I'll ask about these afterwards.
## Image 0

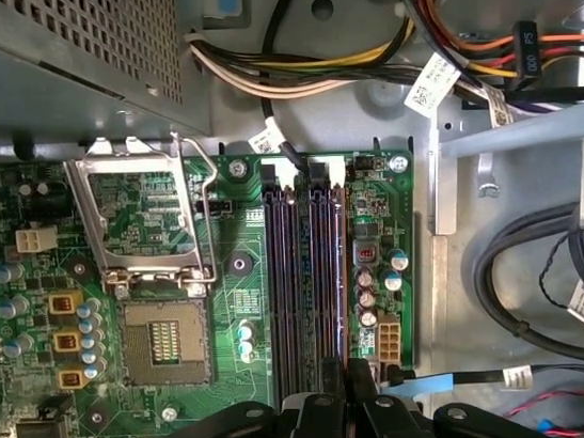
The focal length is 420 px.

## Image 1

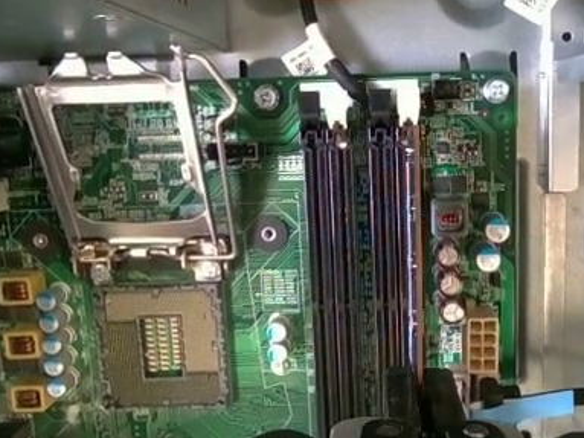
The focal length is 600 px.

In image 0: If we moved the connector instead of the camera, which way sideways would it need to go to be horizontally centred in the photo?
Left
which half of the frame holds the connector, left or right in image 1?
Right
